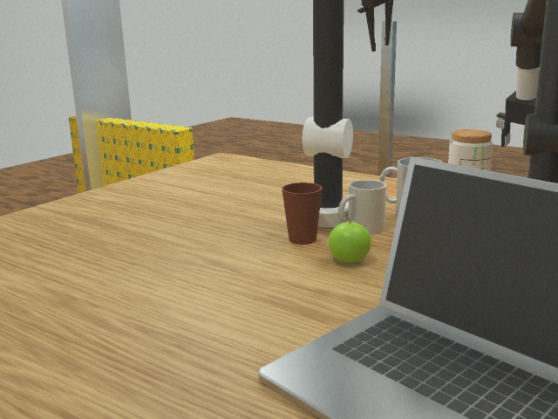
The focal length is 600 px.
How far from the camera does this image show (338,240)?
36.58 inches

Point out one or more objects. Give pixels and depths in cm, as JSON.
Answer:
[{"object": "laptop", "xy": [500, 307], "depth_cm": 67.2}, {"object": "cup", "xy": [302, 211], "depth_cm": 101.2}, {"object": "mug", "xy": [365, 205], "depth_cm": 105.7}]

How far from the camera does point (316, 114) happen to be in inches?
42.13

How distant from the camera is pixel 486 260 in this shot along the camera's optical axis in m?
0.688

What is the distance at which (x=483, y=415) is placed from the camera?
0.568m

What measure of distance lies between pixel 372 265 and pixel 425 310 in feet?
0.681

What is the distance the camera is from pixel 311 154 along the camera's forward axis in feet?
3.600

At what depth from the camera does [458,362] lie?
2.152 feet

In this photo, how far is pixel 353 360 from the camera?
2.188 feet

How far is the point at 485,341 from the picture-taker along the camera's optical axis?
0.684 m

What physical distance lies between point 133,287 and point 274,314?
22.8 cm

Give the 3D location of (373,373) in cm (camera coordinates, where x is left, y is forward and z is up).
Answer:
(-10.2, 64.3, -17.6)

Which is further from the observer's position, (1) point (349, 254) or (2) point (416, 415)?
(1) point (349, 254)

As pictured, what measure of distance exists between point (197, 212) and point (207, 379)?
592mm

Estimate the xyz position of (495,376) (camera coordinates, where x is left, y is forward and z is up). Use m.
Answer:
(-0.229, 0.627, -0.176)

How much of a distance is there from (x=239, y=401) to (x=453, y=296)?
0.283m
